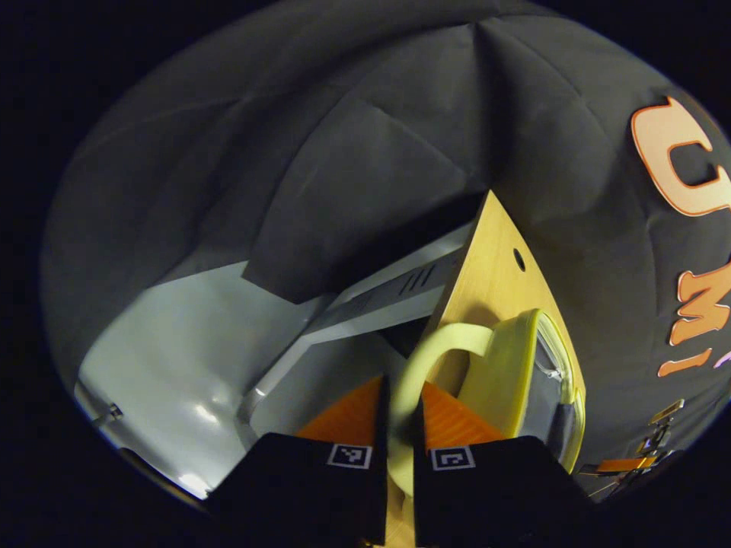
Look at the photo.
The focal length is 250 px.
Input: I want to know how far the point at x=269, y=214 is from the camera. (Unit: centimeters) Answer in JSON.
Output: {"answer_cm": 62.6}
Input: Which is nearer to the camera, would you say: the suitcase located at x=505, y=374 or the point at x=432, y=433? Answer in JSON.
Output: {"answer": "point at x=432, y=433"}
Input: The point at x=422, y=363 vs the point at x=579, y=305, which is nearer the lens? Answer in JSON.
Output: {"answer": "point at x=422, y=363"}
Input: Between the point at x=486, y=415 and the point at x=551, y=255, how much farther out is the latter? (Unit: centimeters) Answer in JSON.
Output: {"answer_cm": 39.6}
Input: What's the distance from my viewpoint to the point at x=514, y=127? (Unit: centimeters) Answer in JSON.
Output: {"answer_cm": 36.2}
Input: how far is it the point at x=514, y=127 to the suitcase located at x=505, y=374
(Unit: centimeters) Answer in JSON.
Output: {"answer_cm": 54.8}
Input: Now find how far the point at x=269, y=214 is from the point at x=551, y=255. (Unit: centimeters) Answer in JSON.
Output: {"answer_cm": 77.5}
